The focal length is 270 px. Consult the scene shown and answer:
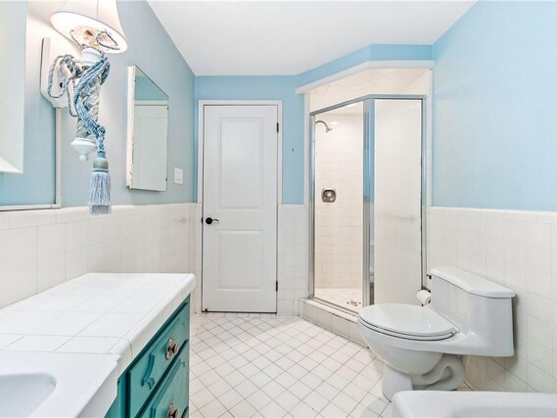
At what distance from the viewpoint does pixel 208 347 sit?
6.31ft

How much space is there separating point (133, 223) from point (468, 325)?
5.79 ft

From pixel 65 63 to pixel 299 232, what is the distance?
2041mm

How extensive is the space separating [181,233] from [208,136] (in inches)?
38.6

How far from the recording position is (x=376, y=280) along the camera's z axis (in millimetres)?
2231

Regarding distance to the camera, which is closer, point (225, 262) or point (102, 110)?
point (102, 110)

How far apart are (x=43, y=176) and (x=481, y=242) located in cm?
202

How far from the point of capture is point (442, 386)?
1.48 meters

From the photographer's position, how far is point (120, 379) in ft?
1.80

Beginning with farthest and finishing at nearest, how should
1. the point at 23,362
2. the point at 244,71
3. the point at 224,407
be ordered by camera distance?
the point at 244,71, the point at 224,407, the point at 23,362

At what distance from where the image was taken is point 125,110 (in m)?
1.34

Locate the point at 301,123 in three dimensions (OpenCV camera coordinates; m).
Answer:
(0.22, -0.81, 2.56)

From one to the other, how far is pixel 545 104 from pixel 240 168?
2020mm

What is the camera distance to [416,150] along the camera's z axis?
216 centimetres

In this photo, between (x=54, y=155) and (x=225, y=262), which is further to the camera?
(x=225, y=262)

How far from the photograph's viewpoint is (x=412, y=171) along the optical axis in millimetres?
2154

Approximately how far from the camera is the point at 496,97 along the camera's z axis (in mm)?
1463

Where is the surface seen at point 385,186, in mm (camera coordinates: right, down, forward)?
(862, -184, 2226)

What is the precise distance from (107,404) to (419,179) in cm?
226

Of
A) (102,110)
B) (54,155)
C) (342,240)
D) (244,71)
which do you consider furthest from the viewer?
(342,240)

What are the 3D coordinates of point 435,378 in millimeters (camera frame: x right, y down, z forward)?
(818, 890, 1448)

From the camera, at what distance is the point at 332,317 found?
7.33ft

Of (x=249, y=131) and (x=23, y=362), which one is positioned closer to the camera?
(x=23, y=362)
